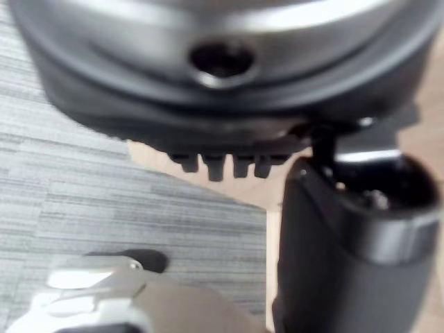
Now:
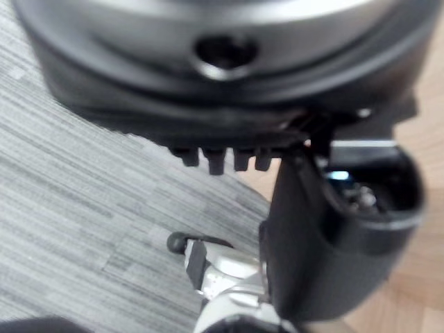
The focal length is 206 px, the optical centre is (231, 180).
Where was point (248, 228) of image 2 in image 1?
[174, 216]
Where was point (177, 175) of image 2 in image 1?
[65, 189]
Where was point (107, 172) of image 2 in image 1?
out of view
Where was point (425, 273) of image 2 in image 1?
hidden
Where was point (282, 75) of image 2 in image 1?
on the gripper
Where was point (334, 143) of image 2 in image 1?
moved
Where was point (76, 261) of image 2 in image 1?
out of view
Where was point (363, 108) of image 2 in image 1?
on the gripper
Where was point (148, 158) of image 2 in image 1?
[18, 182]
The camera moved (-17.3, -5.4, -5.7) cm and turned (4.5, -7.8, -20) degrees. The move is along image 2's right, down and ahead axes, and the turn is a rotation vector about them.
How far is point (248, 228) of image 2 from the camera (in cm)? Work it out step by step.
Same point in image 1: (174, 216)
Lens distortion: small
Corrected for the turn = (174, 216) rotated by (-4.5, 7.8, 20) degrees = (191, 215)
Disparity in x = 191 - 248 = -57 px
Pixels from centre = 191 - 231 = -40 px
Depth = (focal length * move right - pixels from centre * move ahead) / disparity = (206 * (-17.3) - (-40) * (-5.7)) / (-57) = (-3563.8 - 228) / (-57) = -3791.8 / (-57) = 66.5 cm
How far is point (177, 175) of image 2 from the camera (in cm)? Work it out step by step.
Same point in image 1: (65, 189)
Lens distortion: small
Corrected for the turn = (65, 189) rotated by (-4.5, 7.8, 20) degrees = (110, 156)
Disparity in x = 110 - 177 = -67 px
Pixels from centre = 110 - 231 = -121 px
Depth = (focal length * move right - pixels from centre * move ahead) / disparity = (206 * (-17.3) - (-121) * (-5.7)) / (-67) = (-3563.8 - 689.7) / (-67) = -4253.5 / (-67) = 63.5 cm
